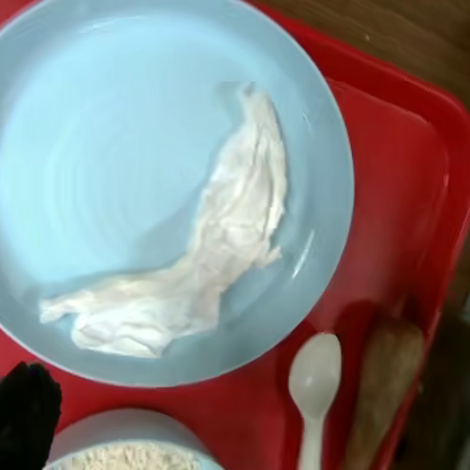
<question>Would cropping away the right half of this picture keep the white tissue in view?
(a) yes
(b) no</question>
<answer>a</answer>
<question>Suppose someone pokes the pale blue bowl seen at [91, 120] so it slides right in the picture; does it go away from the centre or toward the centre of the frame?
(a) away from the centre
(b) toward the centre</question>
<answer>b</answer>
